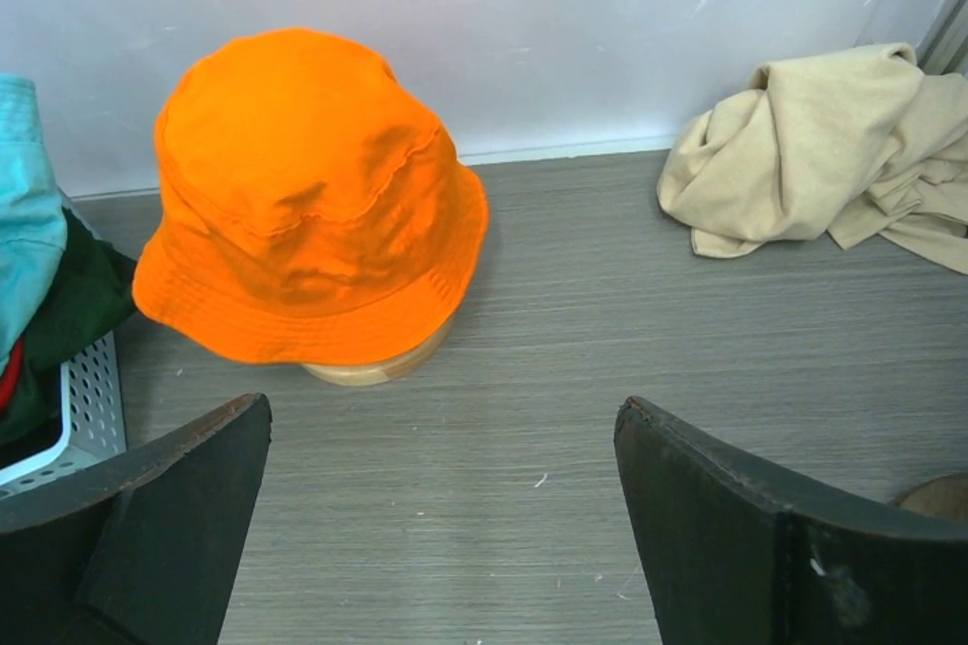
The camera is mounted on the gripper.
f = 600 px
(1) If the arm reached for the image centre instead of the beige cloth at pixel (838, 151), which way would it be off from the beige cloth at pixel (838, 151), right or left?
Solution: left
(2) With sorted(objs, key=lambda o: o.x), would the orange bucket hat appear before or after a detection at the image's centre column?
Solution: before
(3) If the arm reached for the image centre instead of the orange bucket hat, which way would it be off from the orange bucket hat, right or left?
Solution: right
(4) Suppose a robot drags the beige cloth at pixel (838, 151) a little to the right. Relative to the image, is that toward the centre or away from the centre?
Solution: away from the centre
